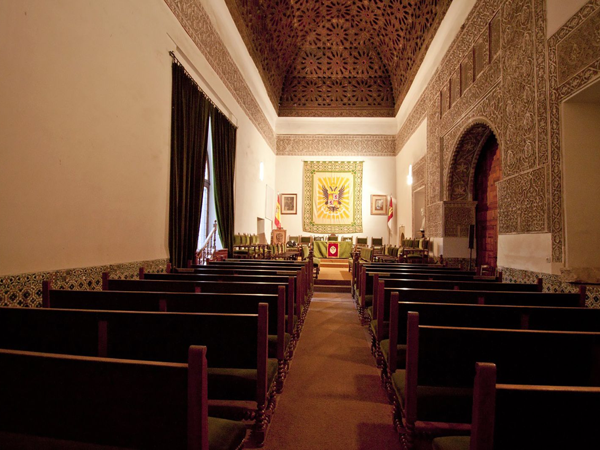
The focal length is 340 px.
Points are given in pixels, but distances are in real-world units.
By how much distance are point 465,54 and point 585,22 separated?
3.40 meters

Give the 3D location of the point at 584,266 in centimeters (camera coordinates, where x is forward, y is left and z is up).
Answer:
(333, -283, -42)

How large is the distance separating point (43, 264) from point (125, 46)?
8.30ft

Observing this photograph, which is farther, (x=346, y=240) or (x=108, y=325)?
(x=346, y=240)

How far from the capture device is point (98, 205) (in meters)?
3.39

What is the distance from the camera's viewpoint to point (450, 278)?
3.70 meters

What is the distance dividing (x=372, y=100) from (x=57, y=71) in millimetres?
11583

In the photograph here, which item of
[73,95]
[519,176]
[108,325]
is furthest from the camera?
[519,176]

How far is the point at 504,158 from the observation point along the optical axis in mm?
4699

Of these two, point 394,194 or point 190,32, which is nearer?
point 190,32

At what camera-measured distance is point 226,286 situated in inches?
101

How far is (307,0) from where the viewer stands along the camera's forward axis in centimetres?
972

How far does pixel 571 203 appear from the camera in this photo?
3.41m

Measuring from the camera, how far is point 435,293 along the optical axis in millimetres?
2449

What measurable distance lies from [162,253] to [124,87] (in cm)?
206

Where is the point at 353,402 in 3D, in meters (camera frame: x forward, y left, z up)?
(2.29, -0.36, -1.19)

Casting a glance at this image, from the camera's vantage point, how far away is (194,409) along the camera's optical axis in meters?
0.83

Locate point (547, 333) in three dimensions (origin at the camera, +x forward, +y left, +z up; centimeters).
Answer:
(131, -97, -42)

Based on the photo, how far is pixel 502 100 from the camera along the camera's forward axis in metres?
4.77

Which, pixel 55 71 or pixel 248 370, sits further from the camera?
pixel 55 71

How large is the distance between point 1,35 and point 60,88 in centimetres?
54

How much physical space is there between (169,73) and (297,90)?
873cm

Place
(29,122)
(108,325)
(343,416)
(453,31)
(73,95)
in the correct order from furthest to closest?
(453,31) → (73,95) → (29,122) → (343,416) → (108,325)
